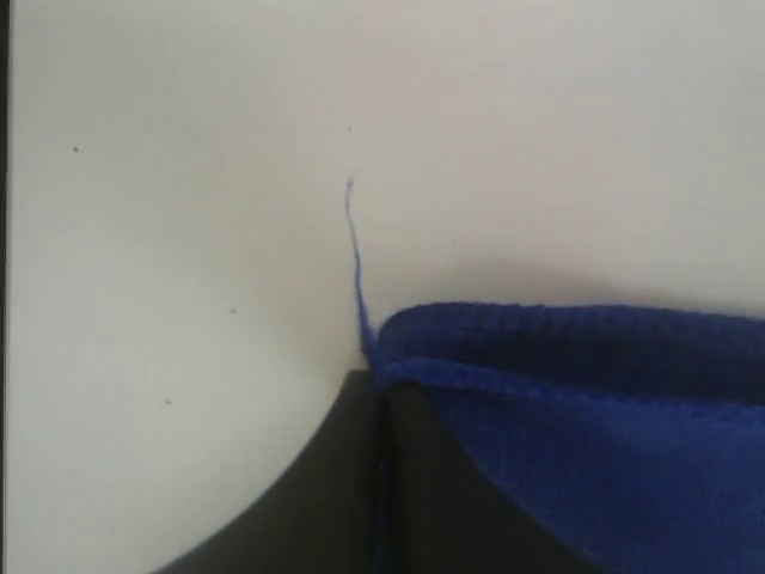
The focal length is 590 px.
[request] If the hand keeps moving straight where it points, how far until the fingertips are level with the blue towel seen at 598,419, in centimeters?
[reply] 0.7
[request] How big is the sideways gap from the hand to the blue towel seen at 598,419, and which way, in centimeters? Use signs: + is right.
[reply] +4.8
